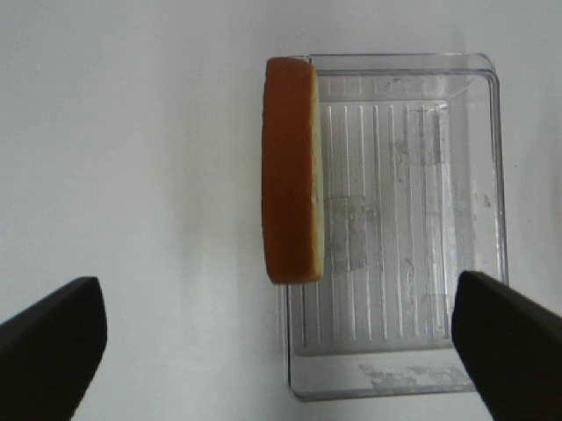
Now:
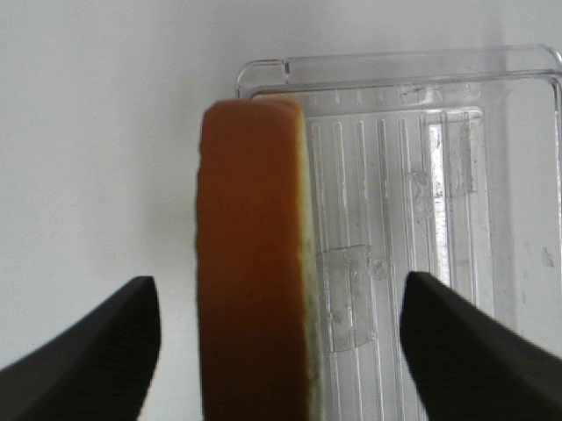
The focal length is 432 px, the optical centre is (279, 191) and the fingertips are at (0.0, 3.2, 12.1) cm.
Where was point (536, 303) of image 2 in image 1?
[482, 237]
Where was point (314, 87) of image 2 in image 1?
[328, 72]
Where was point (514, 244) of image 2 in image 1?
[470, 198]
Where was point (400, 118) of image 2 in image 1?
[389, 106]
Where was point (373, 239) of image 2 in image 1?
[366, 192]
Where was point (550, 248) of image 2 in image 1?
[488, 194]
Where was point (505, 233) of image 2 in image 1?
[464, 192]
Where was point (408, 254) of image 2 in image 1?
[392, 205]
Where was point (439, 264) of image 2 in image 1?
[414, 213]
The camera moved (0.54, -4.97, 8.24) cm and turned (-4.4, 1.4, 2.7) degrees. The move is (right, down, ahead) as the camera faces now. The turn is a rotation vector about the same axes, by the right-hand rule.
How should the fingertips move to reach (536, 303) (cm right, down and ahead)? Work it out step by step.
Match in image 1: (482, 237)
Lens distortion: small
With the camera's turn undone = (482, 237) rotated by (4.4, -1.4, -2.7) degrees = (470, 194)
Parallax in y = 194 - 303 = -109 px
Pixels from centre = 194 - 191 = 3 px
Depth = (focal length · move down - pixels from centre · move ahead) / parallax = (432 · (-4.97) - 3 · 8.24) / (-109) = (-2147.04 - 24.72) / (-109) = -2171.76 / (-109) = 19.9 cm
Right of the camera ≈ 11.7 cm
Down from the camera ≈ 5.1 cm
From the fingertips = (right, down, depth) - fingertips = (11.7, 5.1, 19.9) - (0.0, 3.2, 12.1) = (11.7, 1.9, 7.8) cm
Is that point where the fingertips would close? no
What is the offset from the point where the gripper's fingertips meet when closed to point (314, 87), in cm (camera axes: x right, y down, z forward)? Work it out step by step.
Match in image 1: (328, 72)
Lens distortion: small
With the camera's turn undone = (328, 72) rotated by (4.4, -1.4, -2.7) degrees = (312, 34)
Parallax in y = 34 - 87 = -53 px
Pixels from centre = 34 - 191 = -157 px
Depth = (focal length · move down - pixels from centre · move ahead) / parallax = (432 · (-4.97) - (-157) · 8.24) / (-53) = (-2147.04 - (-1293.68)) / (-53) = -853.36 / (-53) = 16.1 cm
Right of the camera = (x - centre x) · depth / focal length = (314 - 279) · 16.1 / 432 = 1.3 cm
Down from the camera = (y - centre y) · depth / focal length = (87 - 191) · 16.1 / 432 = -3.9 cm
From the fingertips = (right, down, depth) - fingertips = (1.3, -3.9, 16.1) - (0.0, 3.2, 12.1) = (1.3, -7.1, 4.0) cm
Is that point where the fingertips would close? no
